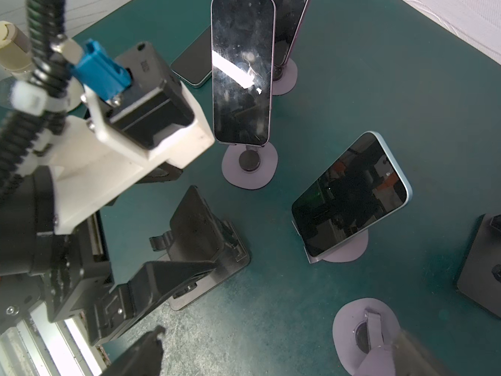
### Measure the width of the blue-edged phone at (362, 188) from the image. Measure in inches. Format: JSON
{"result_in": 2.7}

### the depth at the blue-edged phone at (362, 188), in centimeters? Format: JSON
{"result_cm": 23.6}

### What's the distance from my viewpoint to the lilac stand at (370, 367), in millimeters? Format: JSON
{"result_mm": 240}

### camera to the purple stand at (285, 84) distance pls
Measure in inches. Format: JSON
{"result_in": 16.9}

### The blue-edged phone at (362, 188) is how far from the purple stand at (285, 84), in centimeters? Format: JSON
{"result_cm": 26.9}

